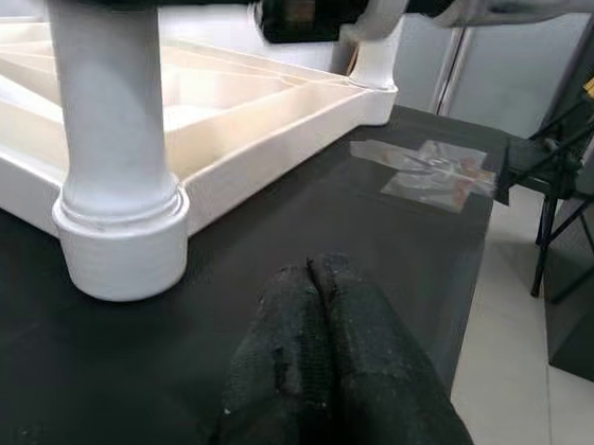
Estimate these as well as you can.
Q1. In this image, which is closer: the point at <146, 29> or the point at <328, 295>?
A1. The point at <328, 295>

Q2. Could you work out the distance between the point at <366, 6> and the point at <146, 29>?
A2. 7.1 centimetres

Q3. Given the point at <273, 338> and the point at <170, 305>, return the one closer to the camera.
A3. The point at <273, 338>

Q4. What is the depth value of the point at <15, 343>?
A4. 16.0 centimetres

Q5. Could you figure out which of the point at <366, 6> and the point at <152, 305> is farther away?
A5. The point at <152, 305>

